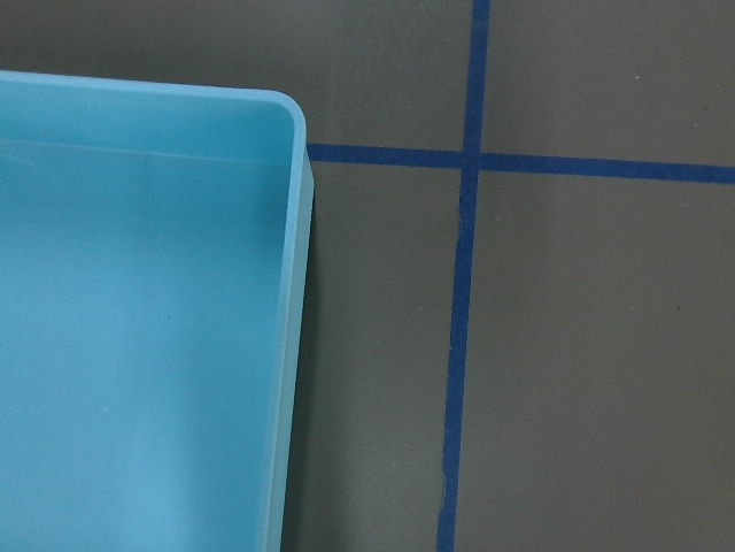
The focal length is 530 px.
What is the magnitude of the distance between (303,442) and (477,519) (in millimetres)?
114

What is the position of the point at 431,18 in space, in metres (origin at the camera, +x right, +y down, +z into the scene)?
(0.038, -0.152, 0.316)

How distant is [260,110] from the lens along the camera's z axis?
0.744 feet

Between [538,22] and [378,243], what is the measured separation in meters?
0.162

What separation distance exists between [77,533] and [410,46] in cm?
35.5

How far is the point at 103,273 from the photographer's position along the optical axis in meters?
0.318

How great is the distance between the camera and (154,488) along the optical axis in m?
0.318

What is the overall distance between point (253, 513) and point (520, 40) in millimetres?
324

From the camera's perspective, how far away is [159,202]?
1.040 feet

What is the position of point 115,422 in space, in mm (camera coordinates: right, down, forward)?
(-152, 89, 318)

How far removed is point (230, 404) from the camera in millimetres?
317

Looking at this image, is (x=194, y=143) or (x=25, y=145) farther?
(x=25, y=145)

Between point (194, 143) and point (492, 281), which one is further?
point (492, 281)

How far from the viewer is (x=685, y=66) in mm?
313

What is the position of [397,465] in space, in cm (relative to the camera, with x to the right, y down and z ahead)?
(1.8, 11.5, 31.8)

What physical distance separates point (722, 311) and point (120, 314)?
0.360 meters

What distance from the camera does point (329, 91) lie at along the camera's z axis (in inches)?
12.49

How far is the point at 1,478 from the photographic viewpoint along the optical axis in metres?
0.319

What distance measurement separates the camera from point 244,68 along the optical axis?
1.043 ft

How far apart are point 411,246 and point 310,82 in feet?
0.379
